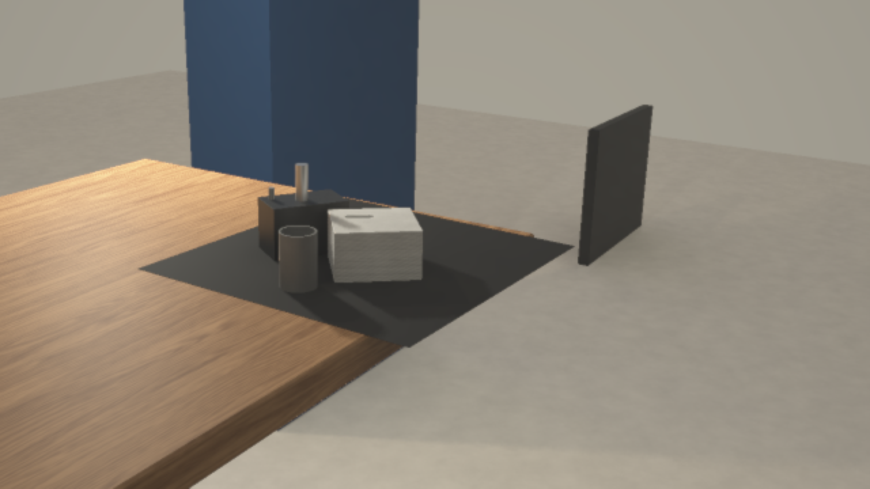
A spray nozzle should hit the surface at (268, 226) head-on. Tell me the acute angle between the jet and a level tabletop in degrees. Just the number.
0

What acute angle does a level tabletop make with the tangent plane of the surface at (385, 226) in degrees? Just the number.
1

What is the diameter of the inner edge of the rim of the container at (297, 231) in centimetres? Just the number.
2.8

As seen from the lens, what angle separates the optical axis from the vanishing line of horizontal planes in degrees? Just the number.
19

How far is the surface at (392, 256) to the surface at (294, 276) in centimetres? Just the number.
8.3

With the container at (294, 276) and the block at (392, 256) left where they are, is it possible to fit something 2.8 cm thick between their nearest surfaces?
no

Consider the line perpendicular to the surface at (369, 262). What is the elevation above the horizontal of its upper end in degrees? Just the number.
0

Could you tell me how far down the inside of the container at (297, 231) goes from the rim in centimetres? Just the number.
4.0

